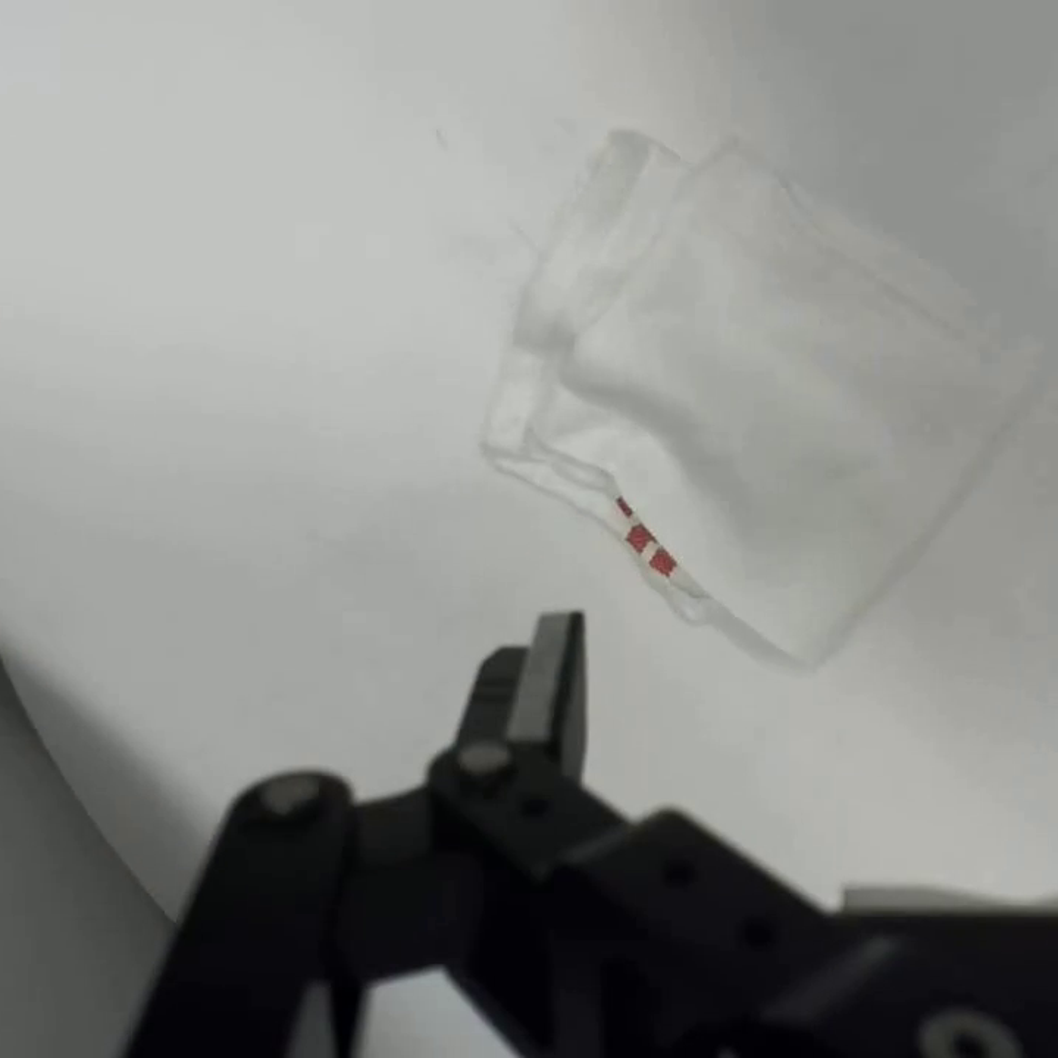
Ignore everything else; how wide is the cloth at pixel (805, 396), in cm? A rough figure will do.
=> About 19 cm, judging by the image.
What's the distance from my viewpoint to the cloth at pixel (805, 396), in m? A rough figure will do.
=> The cloth at pixel (805, 396) sits about 0.42 m away.
